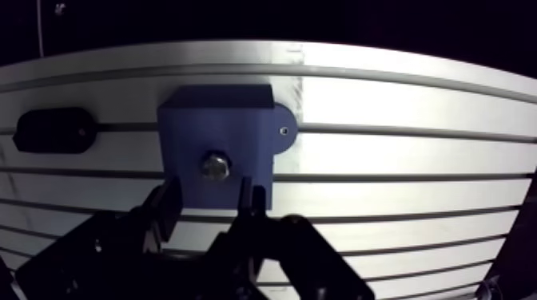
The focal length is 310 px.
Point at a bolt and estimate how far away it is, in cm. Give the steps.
Pixel: (215, 166)
Opposite edges: (201, 167), (229, 167)
Apparent size = 229 - 201 = 28 px
True size ≈ 1.8 cm
Depth = focal length · true size / apparent size = 310 · 1.8 / 28 = 19.9 cm
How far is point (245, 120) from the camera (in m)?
0.187
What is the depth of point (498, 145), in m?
0.271
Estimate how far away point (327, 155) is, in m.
0.274
